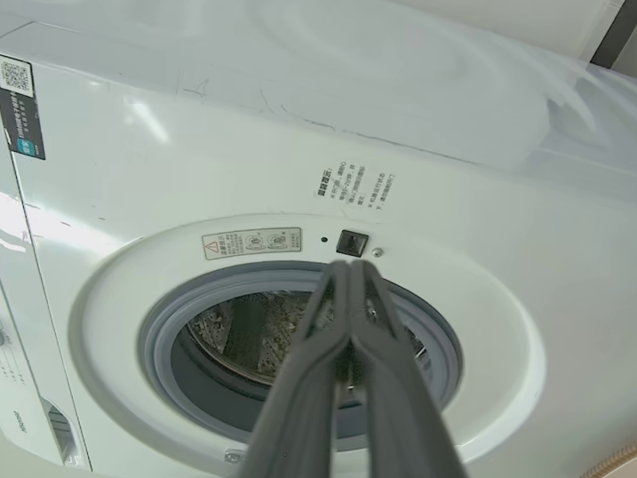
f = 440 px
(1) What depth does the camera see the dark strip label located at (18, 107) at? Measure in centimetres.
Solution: 28.3
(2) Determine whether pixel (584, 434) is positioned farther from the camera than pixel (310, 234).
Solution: yes
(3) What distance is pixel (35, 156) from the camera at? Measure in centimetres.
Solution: 30.4
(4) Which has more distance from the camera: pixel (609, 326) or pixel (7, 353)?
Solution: pixel (7, 353)
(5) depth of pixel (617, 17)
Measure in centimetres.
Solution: 74.5
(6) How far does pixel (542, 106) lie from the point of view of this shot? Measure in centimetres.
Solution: 43.1
